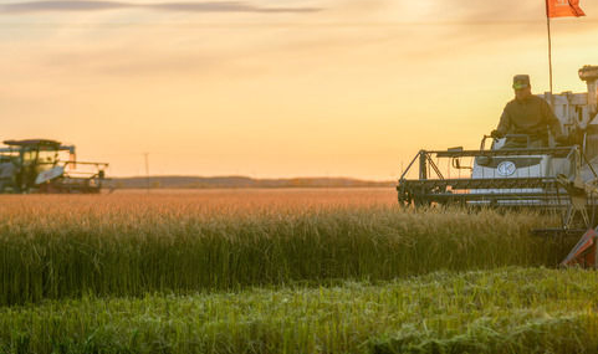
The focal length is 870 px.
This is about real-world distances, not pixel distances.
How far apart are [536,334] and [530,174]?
6.66 meters

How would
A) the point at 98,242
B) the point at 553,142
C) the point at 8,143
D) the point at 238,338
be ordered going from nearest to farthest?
the point at 238,338 < the point at 98,242 < the point at 553,142 < the point at 8,143

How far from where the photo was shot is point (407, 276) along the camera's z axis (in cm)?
1066

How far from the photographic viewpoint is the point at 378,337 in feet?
18.9

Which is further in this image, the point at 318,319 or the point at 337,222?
the point at 337,222

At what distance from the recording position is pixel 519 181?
11.3m

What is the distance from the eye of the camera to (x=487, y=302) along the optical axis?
7595mm

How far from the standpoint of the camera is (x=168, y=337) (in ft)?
20.7

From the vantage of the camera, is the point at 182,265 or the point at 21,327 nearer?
the point at 21,327

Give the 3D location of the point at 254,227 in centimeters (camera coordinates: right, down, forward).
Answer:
(-53, 61, 1046)

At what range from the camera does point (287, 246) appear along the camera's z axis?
10540 mm

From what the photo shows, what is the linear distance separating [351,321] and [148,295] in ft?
9.82

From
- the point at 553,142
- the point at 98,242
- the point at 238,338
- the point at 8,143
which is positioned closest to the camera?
the point at 238,338

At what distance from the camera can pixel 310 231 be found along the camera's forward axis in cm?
1066

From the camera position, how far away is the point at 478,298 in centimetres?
793

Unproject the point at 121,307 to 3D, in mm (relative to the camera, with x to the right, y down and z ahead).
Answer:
(-1584, 1165, 7966)

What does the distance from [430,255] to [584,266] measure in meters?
1.92

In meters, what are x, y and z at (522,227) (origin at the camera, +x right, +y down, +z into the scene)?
(3.02, 0.69, 11.62)

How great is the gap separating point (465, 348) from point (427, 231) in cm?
547

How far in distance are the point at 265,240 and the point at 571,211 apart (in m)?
3.92

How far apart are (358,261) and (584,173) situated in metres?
3.69

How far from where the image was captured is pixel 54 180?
33.7m

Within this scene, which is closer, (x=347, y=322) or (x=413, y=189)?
(x=347, y=322)
